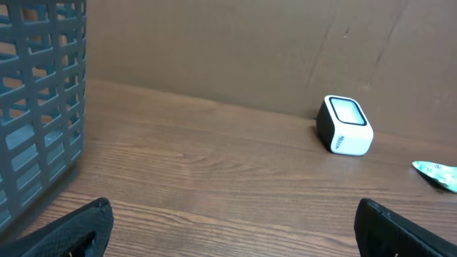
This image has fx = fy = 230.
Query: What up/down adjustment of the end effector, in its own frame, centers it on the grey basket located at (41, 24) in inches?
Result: up: 2.6 in
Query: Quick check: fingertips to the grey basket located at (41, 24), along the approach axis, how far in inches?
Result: around 5.1 in
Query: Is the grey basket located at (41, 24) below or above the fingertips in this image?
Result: above
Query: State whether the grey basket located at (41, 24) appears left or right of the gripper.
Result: left
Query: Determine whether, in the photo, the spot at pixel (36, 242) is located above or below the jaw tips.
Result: below
